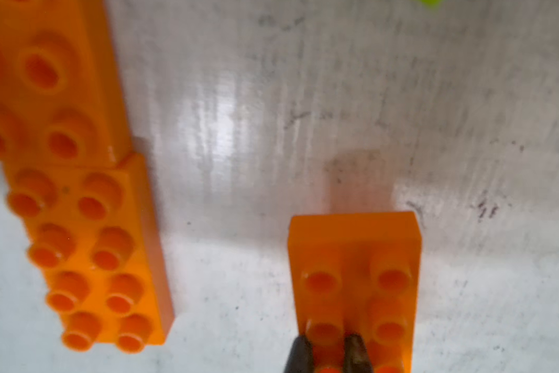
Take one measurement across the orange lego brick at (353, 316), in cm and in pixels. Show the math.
Physical size ≈ 3.1 cm
Opposite edges: (297, 318), (415, 314)
Apparent size = √((415 - 297)² + (318 - 314)²) = 118 px
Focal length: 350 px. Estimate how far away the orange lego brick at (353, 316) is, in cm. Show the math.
Distance from the camera = focal length · physical size / apparent size = 350 · 3.1 / 118 = 9.2 cm
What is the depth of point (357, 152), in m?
0.102
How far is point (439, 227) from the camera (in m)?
0.115
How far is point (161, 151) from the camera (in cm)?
9.9
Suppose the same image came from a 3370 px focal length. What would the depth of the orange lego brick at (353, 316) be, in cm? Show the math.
Distance from the camera = focal length · physical size / apparent size = 3370 · 3.1 / 118 = 88.5 cm
